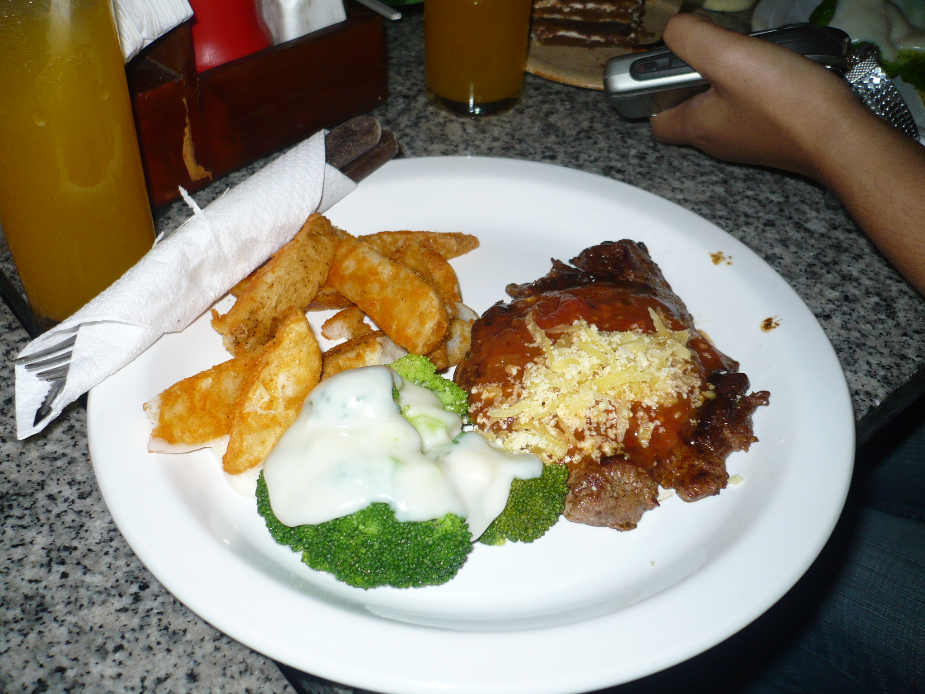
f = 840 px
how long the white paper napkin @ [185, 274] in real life 13.6 cm
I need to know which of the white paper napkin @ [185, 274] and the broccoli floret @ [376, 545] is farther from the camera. the white paper napkin
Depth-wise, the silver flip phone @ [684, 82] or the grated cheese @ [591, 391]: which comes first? the grated cheese
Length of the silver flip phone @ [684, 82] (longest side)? 11.3 cm
